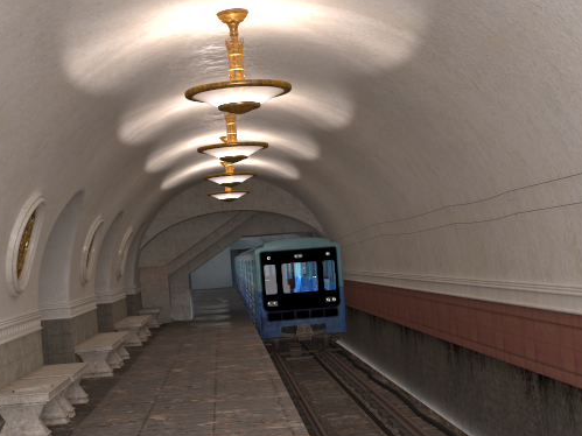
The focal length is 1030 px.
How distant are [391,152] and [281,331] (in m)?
13.8

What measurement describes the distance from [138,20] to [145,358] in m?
10.8

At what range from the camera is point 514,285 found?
1117 cm

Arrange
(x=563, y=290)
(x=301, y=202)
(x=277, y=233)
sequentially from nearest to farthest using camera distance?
(x=563, y=290), (x=301, y=202), (x=277, y=233)

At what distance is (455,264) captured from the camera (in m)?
13.9

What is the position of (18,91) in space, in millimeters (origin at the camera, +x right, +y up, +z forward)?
(-2280, 1055, 8626)

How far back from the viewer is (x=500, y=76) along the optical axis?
8764 mm

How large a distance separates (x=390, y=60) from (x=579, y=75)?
328 centimetres

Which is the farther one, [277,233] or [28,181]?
[277,233]

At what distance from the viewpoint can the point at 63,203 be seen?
13814mm

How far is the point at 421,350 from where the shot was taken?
17454mm

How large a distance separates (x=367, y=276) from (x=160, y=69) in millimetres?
11691

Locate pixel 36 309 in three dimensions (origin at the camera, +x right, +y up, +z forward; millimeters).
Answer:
(-3301, -1189, 13303)

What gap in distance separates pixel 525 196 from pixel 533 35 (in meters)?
2.84

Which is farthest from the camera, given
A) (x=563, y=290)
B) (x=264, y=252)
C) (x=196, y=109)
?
(x=264, y=252)

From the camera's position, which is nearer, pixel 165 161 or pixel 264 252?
pixel 165 161

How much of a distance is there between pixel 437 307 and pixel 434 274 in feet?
1.60

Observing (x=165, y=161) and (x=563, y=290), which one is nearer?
(x=563, y=290)

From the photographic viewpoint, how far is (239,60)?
9713 millimetres

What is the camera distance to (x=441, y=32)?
8.83 meters

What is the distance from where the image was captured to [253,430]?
10084 mm

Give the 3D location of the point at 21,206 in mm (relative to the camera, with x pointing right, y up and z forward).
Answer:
(-2970, 121, 11336)

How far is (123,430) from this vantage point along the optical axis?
10.7m
